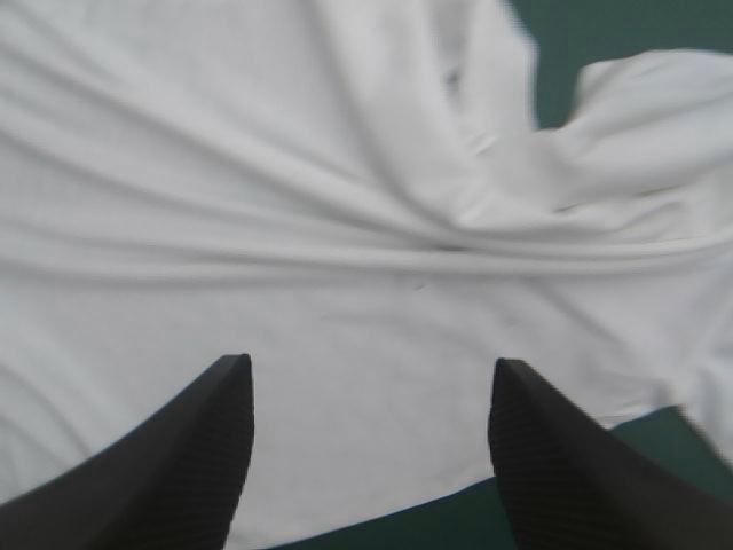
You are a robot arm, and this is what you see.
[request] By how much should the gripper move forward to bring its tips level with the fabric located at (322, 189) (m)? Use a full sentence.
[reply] The fingertips would draw level with the fabric located at (322, 189) after a forward move of 0.166 meters.
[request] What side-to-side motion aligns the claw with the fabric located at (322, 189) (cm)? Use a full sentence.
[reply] The side-to-side move that centers the gripper on the fabric located at (322, 189) is 2.3 centimeters to the left.
